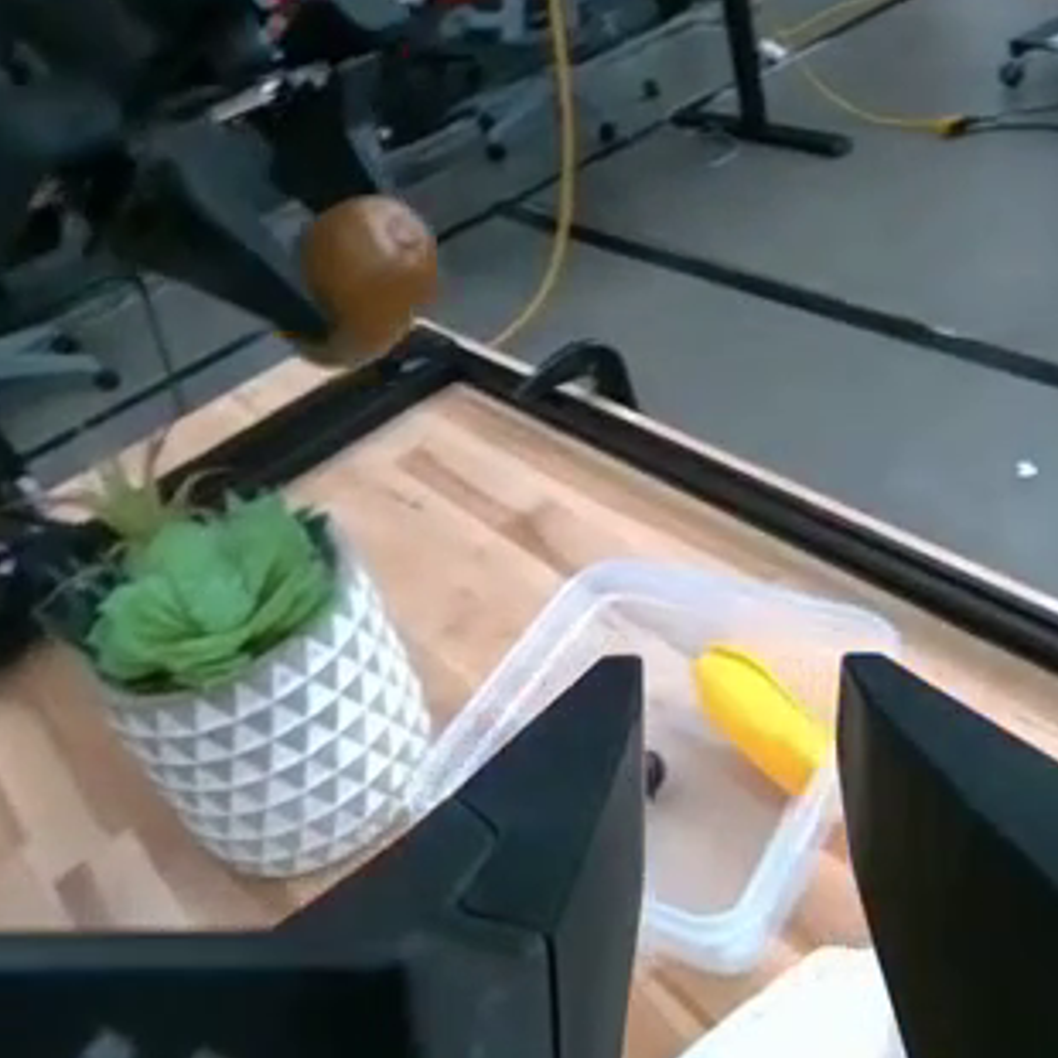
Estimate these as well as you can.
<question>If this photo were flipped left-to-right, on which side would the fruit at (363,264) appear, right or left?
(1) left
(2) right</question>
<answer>2</answer>
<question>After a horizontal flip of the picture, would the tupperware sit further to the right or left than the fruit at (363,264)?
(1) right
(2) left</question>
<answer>2</answer>
